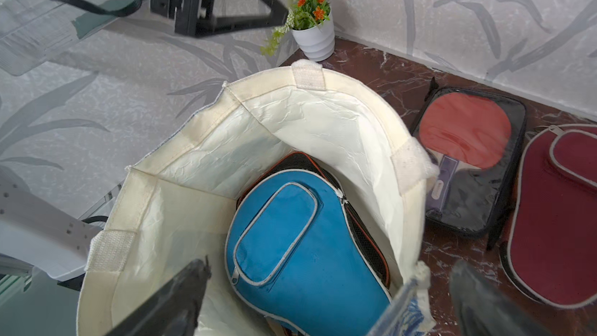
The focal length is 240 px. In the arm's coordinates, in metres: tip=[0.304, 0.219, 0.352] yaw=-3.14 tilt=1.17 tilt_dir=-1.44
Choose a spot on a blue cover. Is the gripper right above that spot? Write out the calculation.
Blue cover: at (303, 276)
Spot straight below the gripper: (385, 320)
Offset right in the picture ≈ -0.103 m
Offset up in the picture ≈ 0.046 m
Picture right, in the arm's axes = (cos(yaw), sin(yaw)) = (cos(-3.14), sin(-3.14)) = (-1.000, -0.002)
Picture up, in the arm's axes = (-sin(yaw), cos(yaw)) = (0.002, -1.000)
Move = offset right · picture right + offset up · picture up = -0.103 · (-1.000, -0.002) + 0.046 · (0.002, -1.000) = (0.103, -0.046) m
Goal = tip + move = (0.304, 0.219) + (0.103, -0.046) = (0.407, 0.173) m
Length of the move = √(0.103² + (-0.046)²) = 0.113 m
Lined up (within 0.02 m)? 0.113 ≥ 0.02, so no
